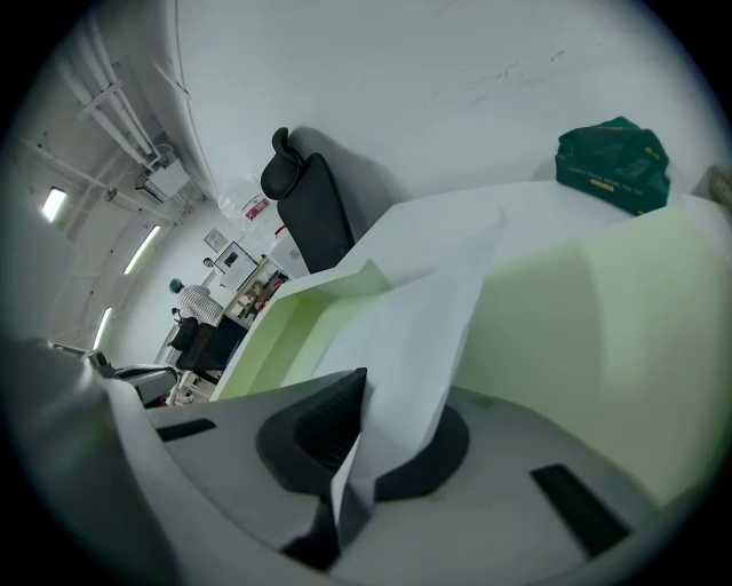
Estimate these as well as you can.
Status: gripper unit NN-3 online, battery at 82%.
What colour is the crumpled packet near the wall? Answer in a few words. Dark green
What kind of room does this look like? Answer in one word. Office
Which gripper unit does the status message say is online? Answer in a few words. Gripper unit NN-3
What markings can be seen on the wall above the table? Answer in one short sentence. The wall has a few faint scuff marks.
Compute the norm of the vector from the point at (281,222) to the black office chair at (310,212). In inches, please. Around 26.9 inches.
